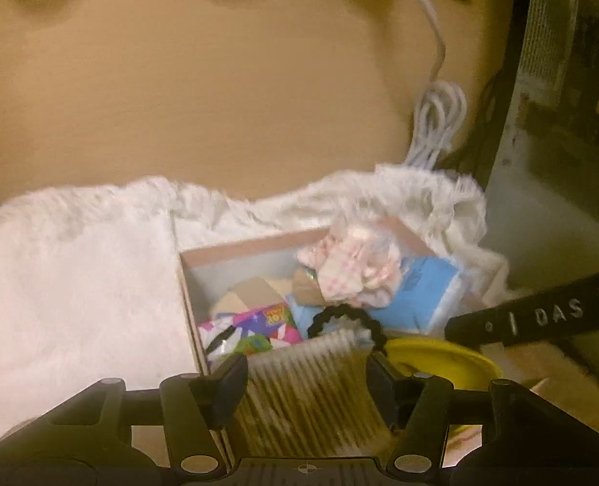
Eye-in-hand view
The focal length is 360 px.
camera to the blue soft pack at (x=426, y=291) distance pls About 22.5 centimetres.
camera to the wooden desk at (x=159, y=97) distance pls About 25.1 centimetres.
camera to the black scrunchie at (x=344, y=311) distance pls About 21.4 centimetres.
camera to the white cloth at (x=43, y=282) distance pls About 22.9 centimetres.
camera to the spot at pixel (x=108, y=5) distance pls About 19.8 centimetres.
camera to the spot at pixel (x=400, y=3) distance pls About 25.4 centimetres.
